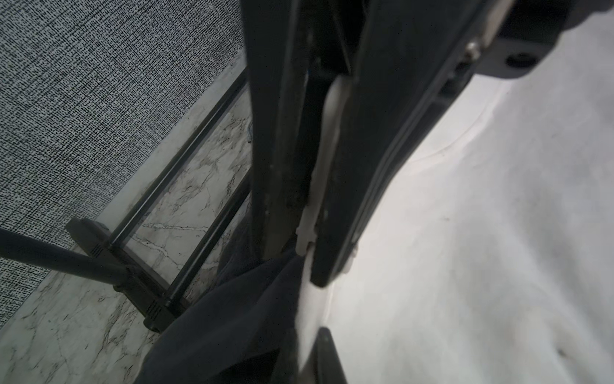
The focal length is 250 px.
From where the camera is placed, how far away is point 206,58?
553 mm

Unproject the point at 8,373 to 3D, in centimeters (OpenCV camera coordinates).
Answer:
(-40.8, 23.1, 31.9)

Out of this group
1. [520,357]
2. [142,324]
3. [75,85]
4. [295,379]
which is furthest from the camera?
[75,85]

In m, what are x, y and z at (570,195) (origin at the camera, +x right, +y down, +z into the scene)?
(0.104, 0.001, 0.100)

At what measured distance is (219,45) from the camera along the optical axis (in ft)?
1.858

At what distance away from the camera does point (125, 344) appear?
0.980 ft

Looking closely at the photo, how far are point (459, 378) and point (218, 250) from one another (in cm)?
29.1

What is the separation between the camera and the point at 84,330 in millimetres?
323

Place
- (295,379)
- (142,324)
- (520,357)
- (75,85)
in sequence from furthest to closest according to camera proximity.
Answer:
(75,85) > (142,324) > (520,357) > (295,379)

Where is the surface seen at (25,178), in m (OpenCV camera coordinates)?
(-0.463, -0.020, 0.395)

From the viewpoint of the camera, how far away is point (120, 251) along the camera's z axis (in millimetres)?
348

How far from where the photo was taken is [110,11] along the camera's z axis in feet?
1.374

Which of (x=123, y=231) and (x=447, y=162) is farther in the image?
(x=123, y=231)

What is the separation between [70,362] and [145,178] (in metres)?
0.270

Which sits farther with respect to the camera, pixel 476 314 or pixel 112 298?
pixel 112 298

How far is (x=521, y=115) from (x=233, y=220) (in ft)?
1.024

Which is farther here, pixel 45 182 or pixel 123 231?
pixel 45 182

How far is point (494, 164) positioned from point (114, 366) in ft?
1.380

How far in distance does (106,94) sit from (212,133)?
0.199m

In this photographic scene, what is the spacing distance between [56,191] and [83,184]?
1.55 inches

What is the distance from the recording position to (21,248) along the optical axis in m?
0.208

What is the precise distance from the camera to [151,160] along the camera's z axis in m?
0.467

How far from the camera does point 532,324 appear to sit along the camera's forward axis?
94mm
